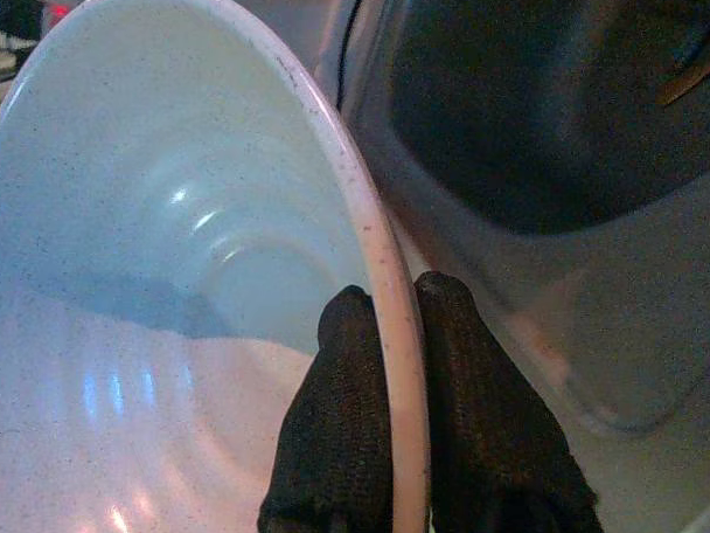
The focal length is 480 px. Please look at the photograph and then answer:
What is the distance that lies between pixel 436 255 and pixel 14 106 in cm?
18.2

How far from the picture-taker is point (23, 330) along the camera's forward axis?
0.152m

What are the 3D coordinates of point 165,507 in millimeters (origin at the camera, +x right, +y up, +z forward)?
(-57, -73, 140)

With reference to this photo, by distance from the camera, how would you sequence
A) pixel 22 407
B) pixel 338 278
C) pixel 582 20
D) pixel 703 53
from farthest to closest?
pixel 582 20
pixel 703 53
pixel 22 407
pixel 338 278

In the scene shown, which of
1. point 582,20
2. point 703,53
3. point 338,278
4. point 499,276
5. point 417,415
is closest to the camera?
point 417,415

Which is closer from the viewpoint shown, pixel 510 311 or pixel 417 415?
pixel 417 415

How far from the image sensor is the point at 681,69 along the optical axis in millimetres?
343

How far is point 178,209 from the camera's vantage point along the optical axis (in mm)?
142

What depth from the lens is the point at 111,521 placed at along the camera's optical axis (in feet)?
0.462

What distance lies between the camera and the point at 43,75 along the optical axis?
0.399 feet

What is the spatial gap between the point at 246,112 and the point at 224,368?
0.076 m

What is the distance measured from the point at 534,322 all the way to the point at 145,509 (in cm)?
14.1

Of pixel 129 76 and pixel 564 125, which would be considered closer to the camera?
pixel 129 76

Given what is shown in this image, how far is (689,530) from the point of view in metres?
0.107

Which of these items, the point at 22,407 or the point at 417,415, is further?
the point at 22,407

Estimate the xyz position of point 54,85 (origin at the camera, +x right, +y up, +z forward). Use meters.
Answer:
(-0.079, 0.047, 0.123)

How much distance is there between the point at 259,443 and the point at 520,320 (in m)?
0.102

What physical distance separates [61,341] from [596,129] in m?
0.396

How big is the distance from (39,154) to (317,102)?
11.1cm

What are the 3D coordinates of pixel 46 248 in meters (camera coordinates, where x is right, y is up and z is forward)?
(-0.099, 0.006, 0.150)

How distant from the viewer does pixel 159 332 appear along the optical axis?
0.503 ft

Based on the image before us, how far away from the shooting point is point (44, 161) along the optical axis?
139 mm

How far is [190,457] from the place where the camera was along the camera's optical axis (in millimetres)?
143
